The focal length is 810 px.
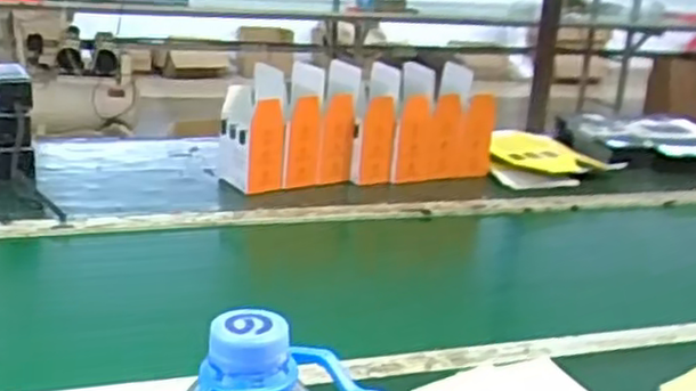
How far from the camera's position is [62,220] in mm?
1096

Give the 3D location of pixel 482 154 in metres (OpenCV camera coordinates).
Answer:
(0.226, -0.069, 1.378)

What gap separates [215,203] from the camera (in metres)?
1.258

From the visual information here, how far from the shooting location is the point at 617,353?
2.656 ft

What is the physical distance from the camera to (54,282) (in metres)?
1.360

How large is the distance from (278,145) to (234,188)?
10.9cm

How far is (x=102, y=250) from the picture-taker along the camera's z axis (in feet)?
4.480

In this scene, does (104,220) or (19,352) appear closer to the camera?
(104,220)

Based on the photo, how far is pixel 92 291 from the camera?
1373 mm

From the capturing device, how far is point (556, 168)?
1379 mm

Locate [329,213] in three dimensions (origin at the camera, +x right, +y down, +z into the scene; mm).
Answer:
(-28, 27, 1223)

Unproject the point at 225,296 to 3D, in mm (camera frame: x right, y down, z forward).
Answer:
(-208, 172, 1374)

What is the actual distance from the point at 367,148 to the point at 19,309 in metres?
0.641

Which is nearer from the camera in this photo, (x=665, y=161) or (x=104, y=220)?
(x=104, y=220)

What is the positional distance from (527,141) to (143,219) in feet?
2.740

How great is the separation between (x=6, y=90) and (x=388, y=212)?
613 mm

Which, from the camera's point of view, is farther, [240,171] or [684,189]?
[684,189]

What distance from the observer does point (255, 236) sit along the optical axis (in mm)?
1357

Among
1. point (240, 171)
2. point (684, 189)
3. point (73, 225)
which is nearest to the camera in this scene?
point (73, 225)

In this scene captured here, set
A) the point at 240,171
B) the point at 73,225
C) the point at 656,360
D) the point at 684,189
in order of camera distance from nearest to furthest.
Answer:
the point at 656,360 < the point at 73,225 < the point at 240,171 < the point at 684,189

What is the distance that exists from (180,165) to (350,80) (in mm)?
325

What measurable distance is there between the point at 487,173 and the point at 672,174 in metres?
0.319

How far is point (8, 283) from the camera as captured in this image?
1.332 m
